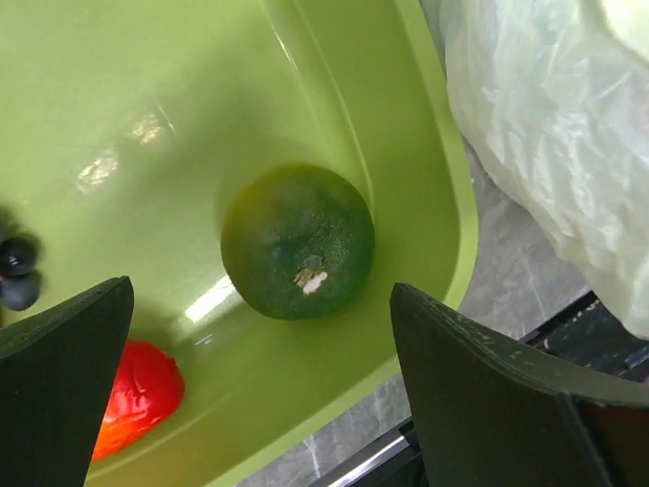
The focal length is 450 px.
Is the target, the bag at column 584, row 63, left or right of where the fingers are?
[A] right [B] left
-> A
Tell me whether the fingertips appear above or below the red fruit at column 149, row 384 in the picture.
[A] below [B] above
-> B
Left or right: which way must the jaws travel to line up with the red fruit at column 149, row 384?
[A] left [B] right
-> A
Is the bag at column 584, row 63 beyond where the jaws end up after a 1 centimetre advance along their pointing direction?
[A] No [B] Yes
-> B
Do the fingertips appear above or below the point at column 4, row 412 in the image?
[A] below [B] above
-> B
